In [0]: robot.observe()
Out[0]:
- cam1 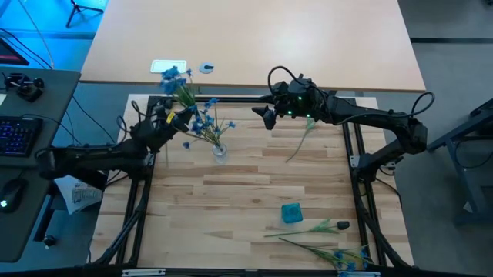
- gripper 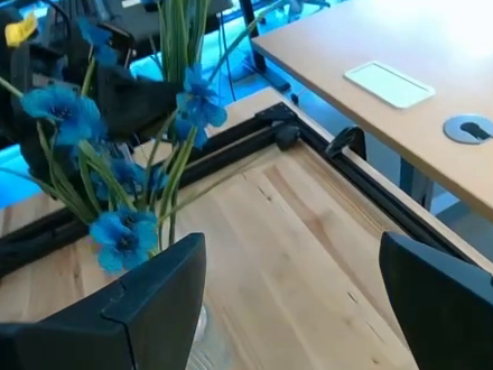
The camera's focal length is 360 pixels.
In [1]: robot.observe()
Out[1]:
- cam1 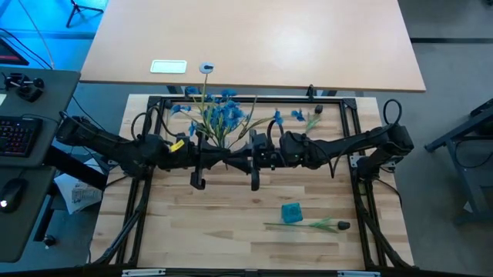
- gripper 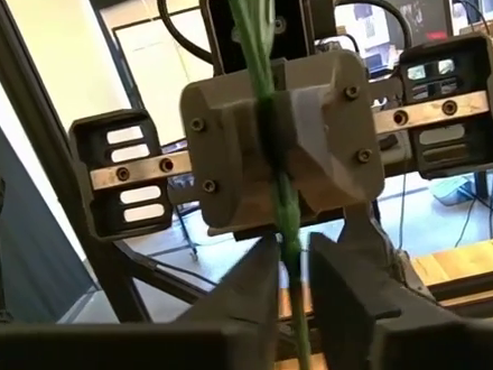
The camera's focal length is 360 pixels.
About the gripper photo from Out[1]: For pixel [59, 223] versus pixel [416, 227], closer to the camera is pixel [416, 227].
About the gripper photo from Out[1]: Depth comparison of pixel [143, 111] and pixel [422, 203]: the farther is pixel [422, 203].
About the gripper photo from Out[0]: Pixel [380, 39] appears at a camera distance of 86.2 cm.
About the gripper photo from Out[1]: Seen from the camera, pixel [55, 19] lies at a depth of 300.5 cm.
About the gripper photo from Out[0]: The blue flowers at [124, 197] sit 24.6 cm from the camera.
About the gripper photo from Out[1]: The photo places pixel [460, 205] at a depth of 244.5 cm.
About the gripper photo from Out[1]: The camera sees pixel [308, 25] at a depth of 16.6 cm.
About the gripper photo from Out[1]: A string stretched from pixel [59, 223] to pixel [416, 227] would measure 260.0 cm.
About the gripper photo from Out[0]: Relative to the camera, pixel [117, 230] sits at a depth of 22.0 cm.
